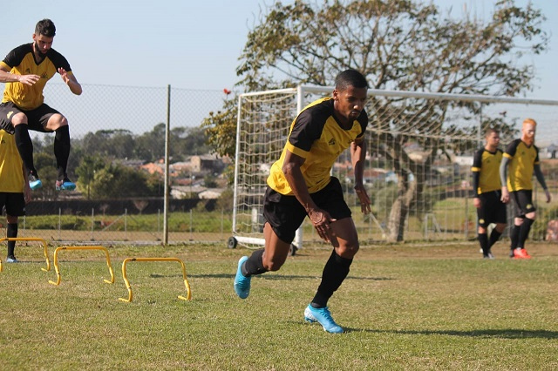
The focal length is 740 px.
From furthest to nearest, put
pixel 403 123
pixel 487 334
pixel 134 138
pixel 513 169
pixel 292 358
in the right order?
1. pixel 403 123
2. pixel 134 138
3. pixel 513 169
4. pixel 487 334
5. pixel 292 358

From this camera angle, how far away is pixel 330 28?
21641mm

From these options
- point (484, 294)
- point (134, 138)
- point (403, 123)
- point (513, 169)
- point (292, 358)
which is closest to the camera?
point (292, 358)

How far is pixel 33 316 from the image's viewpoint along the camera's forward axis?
5.90m

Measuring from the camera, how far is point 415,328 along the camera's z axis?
620 cm

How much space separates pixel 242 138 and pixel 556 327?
38.5 ft

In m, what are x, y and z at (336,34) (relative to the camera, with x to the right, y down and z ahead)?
(1.67, -4.42, 21.73)

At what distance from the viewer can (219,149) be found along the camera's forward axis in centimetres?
1939

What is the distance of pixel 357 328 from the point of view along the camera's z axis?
6.07m

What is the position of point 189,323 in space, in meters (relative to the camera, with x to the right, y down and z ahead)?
(-0.71, 1.10, 5.93)

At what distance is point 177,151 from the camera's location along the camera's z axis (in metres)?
16.5

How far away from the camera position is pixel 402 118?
18.7 metres

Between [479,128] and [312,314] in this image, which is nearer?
[312,314]

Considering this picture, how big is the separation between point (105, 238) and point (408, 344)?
1123 cm

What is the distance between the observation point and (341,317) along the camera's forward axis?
664 cm

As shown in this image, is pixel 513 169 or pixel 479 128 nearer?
pixel 513 169

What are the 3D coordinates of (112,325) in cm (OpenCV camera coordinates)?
(-128, 107, 569)

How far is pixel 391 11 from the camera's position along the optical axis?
2164cm

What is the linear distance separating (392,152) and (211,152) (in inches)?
183

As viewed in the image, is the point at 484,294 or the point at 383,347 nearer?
the point at 383,347

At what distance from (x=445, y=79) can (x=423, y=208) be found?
496cm

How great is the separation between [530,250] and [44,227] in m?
10.5

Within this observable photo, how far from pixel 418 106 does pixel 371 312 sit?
12.6m
